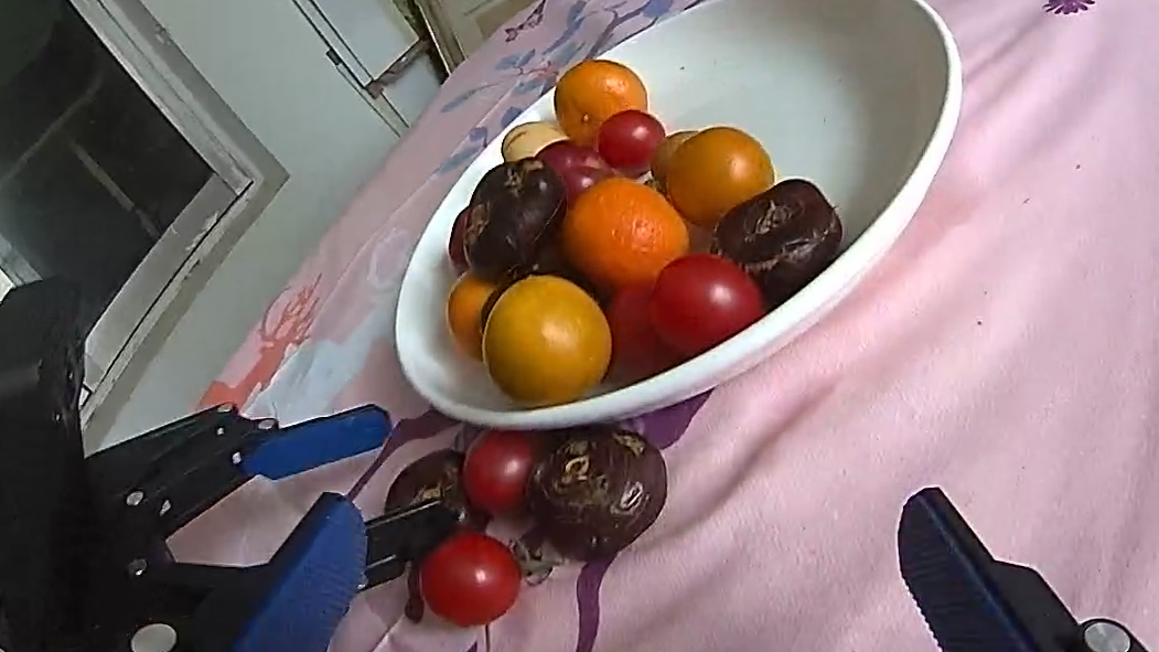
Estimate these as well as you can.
[INFO] point-to-point distance the red tomato seen at <706, 296>–the dark fruit seen at <596, 490> (centimeters): 6.1
[INFO] width of the dark fruit seen at <596, 490> (centimeters): 4.0
[INFO] the red tomato seen at <706, 296> - width (centimeters): 2.9
